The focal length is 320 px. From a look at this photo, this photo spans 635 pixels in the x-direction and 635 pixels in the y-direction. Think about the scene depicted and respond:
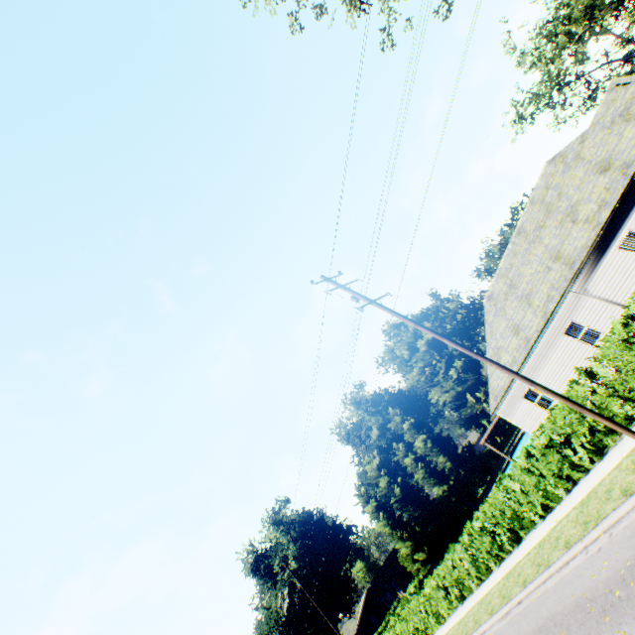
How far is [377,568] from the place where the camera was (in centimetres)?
7444

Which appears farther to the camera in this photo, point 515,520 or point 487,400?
point 487,400

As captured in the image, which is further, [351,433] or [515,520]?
[351,433]

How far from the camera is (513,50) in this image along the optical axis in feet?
116

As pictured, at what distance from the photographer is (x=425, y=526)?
37.5 m

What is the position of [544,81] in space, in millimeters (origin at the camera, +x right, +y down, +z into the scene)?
(28607, -29734, 40062)

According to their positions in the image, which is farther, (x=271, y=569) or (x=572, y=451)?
(x=271, y=569)

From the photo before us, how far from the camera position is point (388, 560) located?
4709 centimetres

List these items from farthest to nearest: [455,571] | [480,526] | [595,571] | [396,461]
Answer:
1. [396,461]
2. [455,571]
3. [480,526]
4. [595,571]

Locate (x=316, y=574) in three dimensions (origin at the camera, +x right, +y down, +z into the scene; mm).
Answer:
(-208, 36011, 44406)

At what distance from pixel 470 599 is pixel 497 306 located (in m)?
17.4

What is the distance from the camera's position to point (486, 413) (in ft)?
155

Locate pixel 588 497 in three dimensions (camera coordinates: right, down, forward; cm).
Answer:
(805, 534, 941)

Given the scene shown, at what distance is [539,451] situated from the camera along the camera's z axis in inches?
450

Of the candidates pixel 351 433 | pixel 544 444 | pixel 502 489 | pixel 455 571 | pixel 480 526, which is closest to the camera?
pixel 544 444

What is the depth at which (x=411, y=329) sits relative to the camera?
5434cm

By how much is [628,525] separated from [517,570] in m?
6.71

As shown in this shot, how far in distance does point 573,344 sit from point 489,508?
33.7 ft

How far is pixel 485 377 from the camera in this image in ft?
150

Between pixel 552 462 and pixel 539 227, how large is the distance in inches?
572

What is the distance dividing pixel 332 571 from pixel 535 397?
45.1 metres

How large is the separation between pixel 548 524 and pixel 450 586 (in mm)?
9191

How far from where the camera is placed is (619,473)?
8.44 metres
